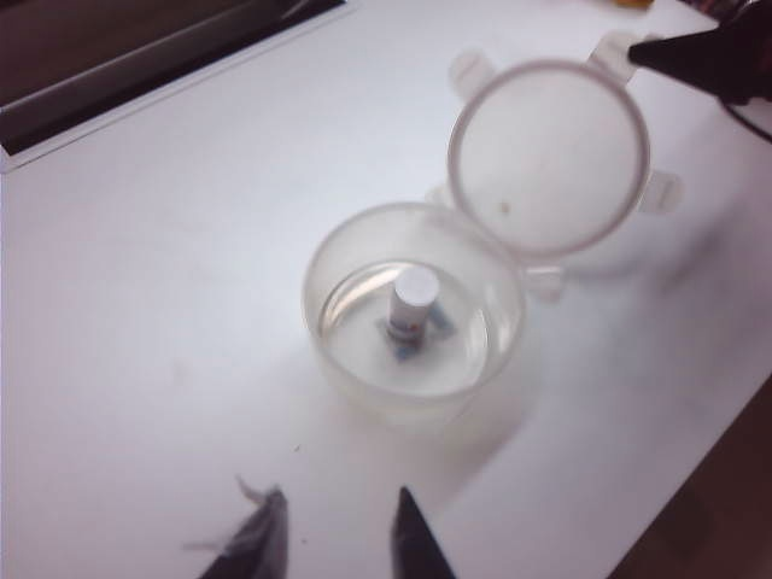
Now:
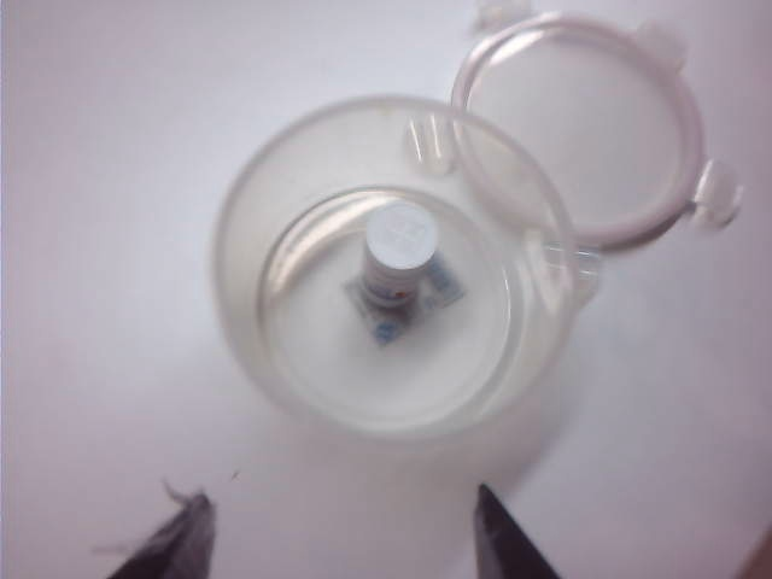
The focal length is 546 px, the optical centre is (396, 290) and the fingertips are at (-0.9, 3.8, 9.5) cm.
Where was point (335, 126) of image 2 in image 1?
[378, 218]
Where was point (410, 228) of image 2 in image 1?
[422, 281]
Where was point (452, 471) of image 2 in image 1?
[448, 447]
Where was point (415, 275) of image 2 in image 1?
[425, 313]
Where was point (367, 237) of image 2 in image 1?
[395, 286]
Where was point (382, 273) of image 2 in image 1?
[404, 309]
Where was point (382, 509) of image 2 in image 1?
[400, 471]
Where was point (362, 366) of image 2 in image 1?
[387, 376]
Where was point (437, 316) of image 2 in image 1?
[437, 346]
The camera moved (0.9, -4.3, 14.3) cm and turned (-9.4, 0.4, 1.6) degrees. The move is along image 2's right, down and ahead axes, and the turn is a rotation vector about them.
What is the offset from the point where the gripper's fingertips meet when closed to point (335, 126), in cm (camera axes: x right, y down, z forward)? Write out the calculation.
Match in image 1: (378, 218)
Lens distortion: small
Without the rotation = (378, 218) rotated by (9.4, -0.4, -1.6) degrees = (370, 125)
Shift in x = 370 - 335 = 35 px
Pixels from centre = 370 - 396 = -26 px
Depth = (focal length * move right - pixels from centre * move ahead) / shift = (546 * 0.9 - (-26) * 14.3) / 35 = (491.4 - (-371.8)) / 35 = 863.2 / 35 = 24.7 cm
Right of the camera = (x - centre x) * depth / focal length = (335 - 396) * 24.7 / 546 = -2.8 cm
Down from the camera = (y - centre y) * depth / focal length = (126 - 290) * 24.7 / 546 = -7.4 cm
From the fingertips = (right, down, depth) - fingertips = (-2.8, -7.4, 24.7) - (-0.9, 3.8, 9.5) = (-1.9, -11.2, 15.2) cm
Between the fingers? no
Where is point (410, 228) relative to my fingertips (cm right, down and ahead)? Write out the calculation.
Match in image 1: (422, 281)
Lens distortion: small
Without the rotation = (422, 281) rotated by (9.4, -0.4, -1.6) degrees = (417, 190)
Shift in y = 190 - 228 = -38 px
Pixels from centre = 190 - 290 = -100 px
Depth = (focal length * move down - pixels from centre * move ahead) / shift = (546 * (-4.3) - (-100) * 14.3) / (-38) = (-2347.8 - (-1430)) / (-38) = -917.8 / (-38) = 24.2 cm
Right of the camera = (x - centre x) * depth / focal length = (410 - 396) * 24.2 / 546 = 0.6 cm
Down from the camera = (y - centre y) * depth / focal length = (228 - 290) * 24.2 / 546 = -2.7 cm
From the fingertips = (right, down, depth) - fingertips = (0.6, -2.7, 24.2) - (-0.9, 3.8, 9.5) = (1.5, -6.5, 14.7) cm
Between the fingers? no
